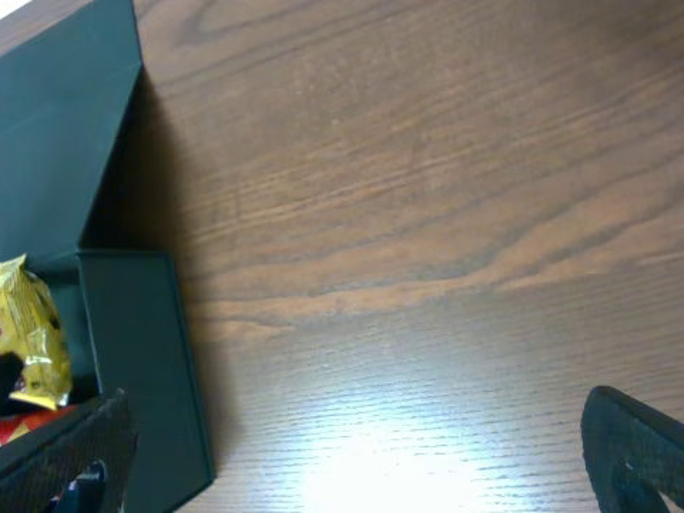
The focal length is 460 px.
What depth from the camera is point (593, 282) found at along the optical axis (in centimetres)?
25.5

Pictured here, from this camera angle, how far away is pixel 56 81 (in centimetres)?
42.3

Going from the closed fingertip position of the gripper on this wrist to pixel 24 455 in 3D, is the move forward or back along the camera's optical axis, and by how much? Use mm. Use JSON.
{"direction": "back", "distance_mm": 25}

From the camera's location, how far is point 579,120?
0.259 metres

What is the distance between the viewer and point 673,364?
0.786ft

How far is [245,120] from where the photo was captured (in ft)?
1.133

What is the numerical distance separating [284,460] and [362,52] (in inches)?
11.37

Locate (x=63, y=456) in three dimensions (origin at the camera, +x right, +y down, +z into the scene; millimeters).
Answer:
(-46, 33, 76)

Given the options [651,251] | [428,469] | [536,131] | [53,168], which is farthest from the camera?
[53,168]

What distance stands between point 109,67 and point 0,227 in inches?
6.24

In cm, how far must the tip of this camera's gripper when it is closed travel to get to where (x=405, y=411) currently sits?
21.4

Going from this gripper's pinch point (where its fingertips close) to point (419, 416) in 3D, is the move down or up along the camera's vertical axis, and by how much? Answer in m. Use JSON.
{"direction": "down", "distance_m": 0.067}

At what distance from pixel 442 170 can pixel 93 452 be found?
0.248m

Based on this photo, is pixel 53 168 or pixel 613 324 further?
pixel 53 168

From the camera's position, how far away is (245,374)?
1.120ft

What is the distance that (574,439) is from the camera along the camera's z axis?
0.257 m

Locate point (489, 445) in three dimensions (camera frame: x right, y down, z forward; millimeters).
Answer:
(89, 113, 275)

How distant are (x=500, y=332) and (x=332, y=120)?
0.178 meters

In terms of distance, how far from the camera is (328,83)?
0.320 meters

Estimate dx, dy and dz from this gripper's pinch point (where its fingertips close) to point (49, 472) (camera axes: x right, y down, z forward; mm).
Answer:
(-48, 0, -21)

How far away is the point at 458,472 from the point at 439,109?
0.742 ft

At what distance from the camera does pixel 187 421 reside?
0.339m

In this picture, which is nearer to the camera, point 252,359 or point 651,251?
point 651,251

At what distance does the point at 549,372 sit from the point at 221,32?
0.333 metres

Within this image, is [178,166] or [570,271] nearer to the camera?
[570,271]

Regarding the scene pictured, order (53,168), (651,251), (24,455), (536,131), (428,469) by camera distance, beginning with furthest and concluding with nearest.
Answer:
(53,168) > (428,469) > (536,131) > (651,251) > (24,455)

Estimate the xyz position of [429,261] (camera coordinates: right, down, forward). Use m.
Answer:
(0.055, 0.003, 0.291)
